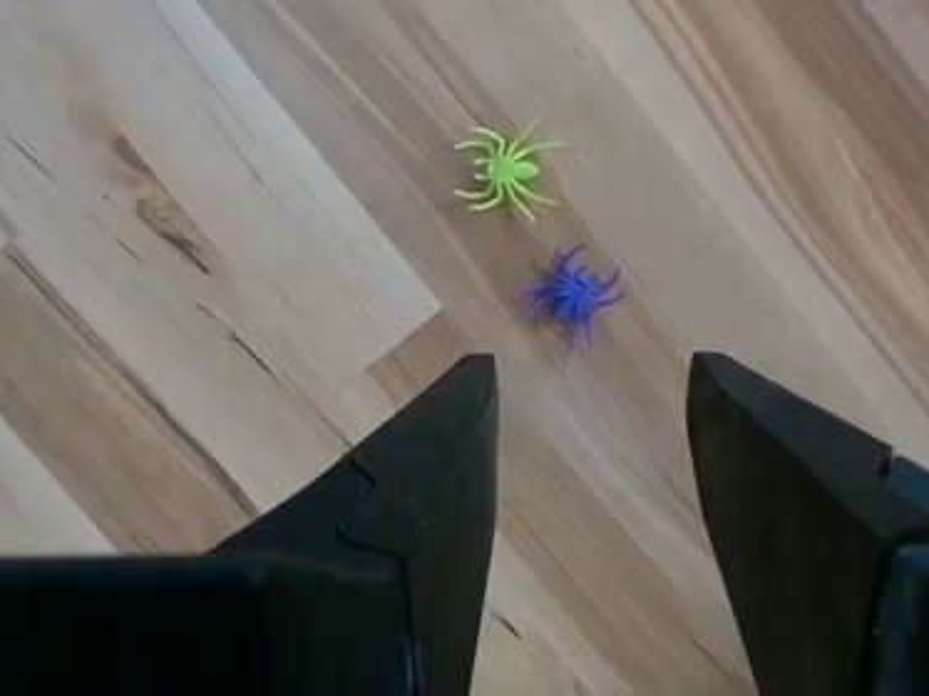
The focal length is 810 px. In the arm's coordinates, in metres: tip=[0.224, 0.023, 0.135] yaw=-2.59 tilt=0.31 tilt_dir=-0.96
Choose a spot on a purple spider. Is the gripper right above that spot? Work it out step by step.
Purple spider: pixel (572, 289)
Spot straight below the gripper: (570, 286)
Offset right in the picture ~ 0.000 m
Offset up in the picture ~ -0.001 m
Picture right, in the arm's axes = (cos(yaw), sin(yaw)) = (cos(-2.59), sin(-2.59)) = (-0.852, -0.524)
Picture up, in the arm's axes = (-sin(yaw), cos(yaw)) = (0.524, -0.852)
Move = offset right * picture right + offset up * picture up = 0.000 * (-0.852, -0.524) + (-0.001) * (0.524, -0.852) = (-0.001, 0.001) m
New position = tip + move = (0.224, 0.023) + (-0.001, 0.001) = (0.223, 0.024) m
Distance to move = sqrt((-0.001)**2 + 0.001**2) = 0.001 m
Lined up (within 0.02 m)? 0.001 < 0.02, so yes
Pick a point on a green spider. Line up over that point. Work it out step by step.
Green spider: pixel (505, 170)
Spot straight below the gripper: (570, 286)
Offset right in the picture ~ -0.021 m
Offset up in the picture ~ 0.036 m
Picture right, in the arm's axes = (cos(yaw), sin(yaw)) = (cos(-2.59), sin(-2.59)) = (-0.852, -0.524)
Picture up, in the arm's axes = (-sin(yaw), cos(yaw)) = (0.524, -0.852)
Move = offset right * picture right + offset up * picture up = -0.021 * (-0.852, -0.524) + 0.036 * (0.524, -0.852) = (0.037, -0.020) m
New position = tip + move = (0.224, 0.023) + (0.037, -0.020) = (0.261, 0.003) m
Distance to move = sqrt(0.037**2 + (-0.020)**2) = 0.042 m
Lined up before the move (within 0.02 m)? 0.042 >= 0.02, so no
